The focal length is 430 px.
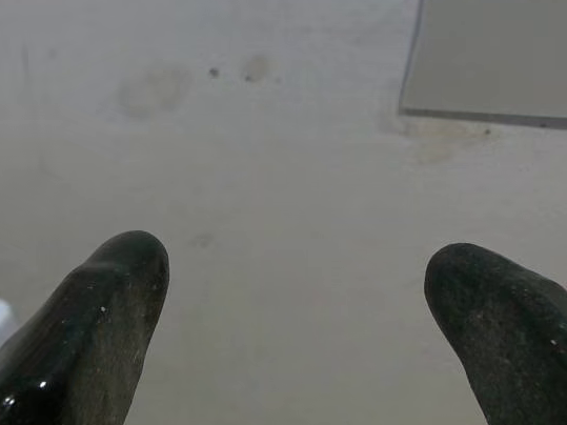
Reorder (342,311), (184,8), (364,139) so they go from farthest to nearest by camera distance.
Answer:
(342,311) → (364,139) → (184,8)

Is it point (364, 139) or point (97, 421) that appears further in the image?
point (364, 139)

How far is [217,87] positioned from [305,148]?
0.11 metres

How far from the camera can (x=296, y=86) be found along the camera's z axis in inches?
16.39

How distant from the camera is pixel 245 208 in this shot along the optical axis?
1.518 ft

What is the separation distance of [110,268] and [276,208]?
0.39 m

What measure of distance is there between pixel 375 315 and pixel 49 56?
44.6cm

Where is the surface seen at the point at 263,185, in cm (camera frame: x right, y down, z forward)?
(-2.1, -2.8, 45.3)

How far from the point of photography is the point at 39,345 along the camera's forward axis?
0.06 m

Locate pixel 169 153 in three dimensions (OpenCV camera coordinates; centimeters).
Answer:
(-11.7, -6.1, 43.8)

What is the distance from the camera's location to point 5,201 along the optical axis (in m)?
0.45

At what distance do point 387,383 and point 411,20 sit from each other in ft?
1.42

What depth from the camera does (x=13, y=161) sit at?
0.44 metres

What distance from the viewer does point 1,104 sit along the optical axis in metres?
0.42

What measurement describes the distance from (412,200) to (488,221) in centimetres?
9.0

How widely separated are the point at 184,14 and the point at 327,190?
0.721 feet

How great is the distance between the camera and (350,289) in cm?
50.5

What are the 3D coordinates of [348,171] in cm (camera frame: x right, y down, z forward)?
(6.8, -4.2, 45.0)

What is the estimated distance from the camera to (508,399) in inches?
2.97

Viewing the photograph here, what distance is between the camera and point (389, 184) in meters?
0.46

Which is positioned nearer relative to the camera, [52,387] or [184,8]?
[52,387]

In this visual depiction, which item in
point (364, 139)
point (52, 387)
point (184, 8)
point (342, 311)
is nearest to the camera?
point (52, 387)
